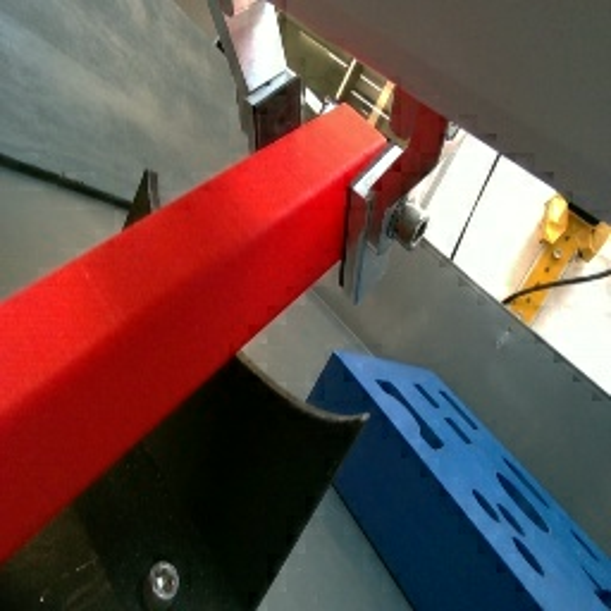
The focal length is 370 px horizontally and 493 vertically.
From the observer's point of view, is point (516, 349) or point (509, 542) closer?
point (509, 542)

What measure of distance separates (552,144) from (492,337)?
0.483m

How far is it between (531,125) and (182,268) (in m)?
0.075

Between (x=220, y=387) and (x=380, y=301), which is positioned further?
(x=380, y=301)

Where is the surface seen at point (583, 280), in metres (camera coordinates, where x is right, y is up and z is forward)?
(0.372, 0.025, 0.482)

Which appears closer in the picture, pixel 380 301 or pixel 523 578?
pixel 523 578

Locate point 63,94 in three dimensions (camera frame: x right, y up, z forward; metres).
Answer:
(-0.186, 0.125, 0.292)

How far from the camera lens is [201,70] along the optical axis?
460 mm

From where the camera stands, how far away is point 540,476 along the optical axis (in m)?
0.449

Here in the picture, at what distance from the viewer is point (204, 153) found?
44.1 cm

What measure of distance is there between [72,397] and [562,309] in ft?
2.000

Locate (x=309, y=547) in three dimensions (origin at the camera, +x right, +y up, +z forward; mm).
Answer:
(5, -90, 183)

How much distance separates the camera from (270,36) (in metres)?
0.130

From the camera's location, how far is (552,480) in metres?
0.444

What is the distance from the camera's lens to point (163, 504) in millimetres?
137

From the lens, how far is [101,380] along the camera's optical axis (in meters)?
0.082

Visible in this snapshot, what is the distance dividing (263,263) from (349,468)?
156 mm

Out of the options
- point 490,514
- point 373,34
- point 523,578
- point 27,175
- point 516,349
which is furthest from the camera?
point 516,349

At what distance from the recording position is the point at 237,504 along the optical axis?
5.16 inches

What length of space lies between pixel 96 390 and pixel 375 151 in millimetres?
96

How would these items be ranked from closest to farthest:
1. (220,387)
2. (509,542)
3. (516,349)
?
1. (220,387)
2. (509,542)
3. (516,349)

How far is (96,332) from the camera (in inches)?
3.17

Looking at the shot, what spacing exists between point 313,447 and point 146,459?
0.235ft
